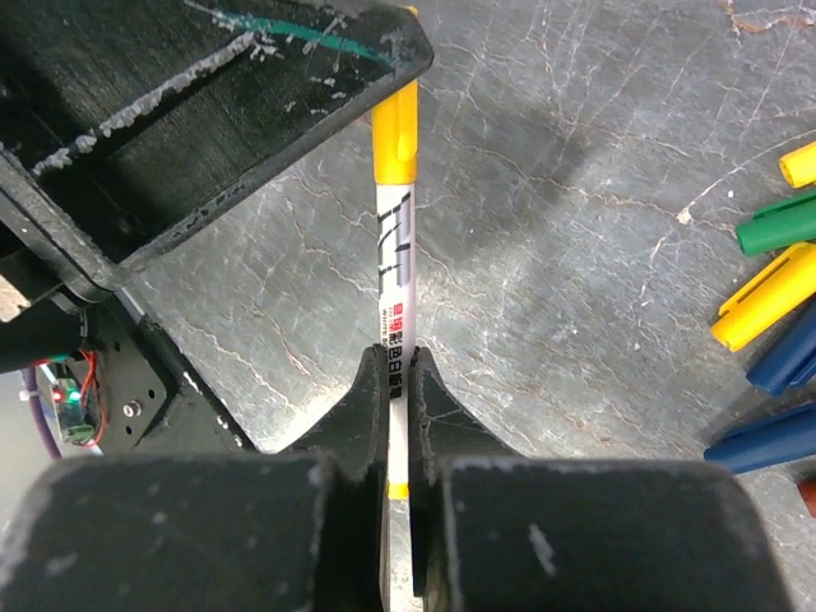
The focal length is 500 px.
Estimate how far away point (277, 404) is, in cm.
27.4
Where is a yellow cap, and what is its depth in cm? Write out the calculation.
Location: (797, 166)
Edges: (796, 151), (809, 182)
Span in pixels = √((809 − 796)² + (182 − 151)²) = 34 px
Actual span ≈ 1.0 cm
Depth = focal length × actual span ÷ span in pixels = 500 × 1.0 ÷ 34 = 14.7 cm
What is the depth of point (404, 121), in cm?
11.8
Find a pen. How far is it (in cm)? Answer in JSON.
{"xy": [395, 117], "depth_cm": 11.7}
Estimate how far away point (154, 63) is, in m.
0.09
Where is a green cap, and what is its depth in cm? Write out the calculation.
Location: (783, 223)
Edges: (773, 204), (786, 246)
Span in pixels = √((786 − 773)² + (246 − 204)²) = 44 px
Actual span ≈ 1.4 cm
Depth = focal length × actual span ÷ span in pixels = 500 × 1.4 ÷ 44 = 15.9 cm
